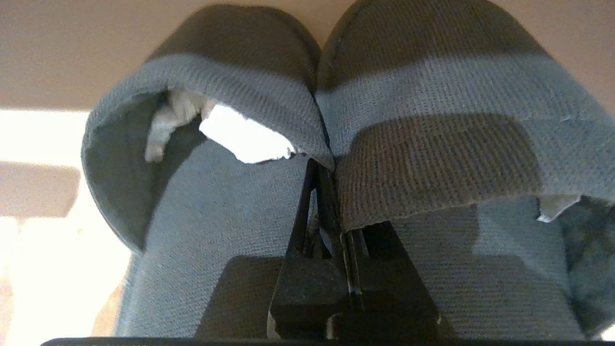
- camera-to-pixel (89,234) minus camera-to-pixel (84,72)? Round it. Write numbers in words.
- Two inches.
- In terms of distance to the camera, which is greater: pixel (114,261) or pixel (53,129)?
- Pixel (114,261).
- Which lies at the greater depth: pixel (53,286) or pixel (18,92)?
- Pixel (53,286).
- From the camera, how far is pixel (245,199)? Round it. Write numbers in words.
- Five inches.
- What's the straight distance from pixel (84,72) over to pixel (53,286)? Round it. Write numbers in words.
- Seven inches.
- Measure how far pixel (245,199) and pixel (18,92) are from each other. Round it. Write numbers in words.
- Eight inches.
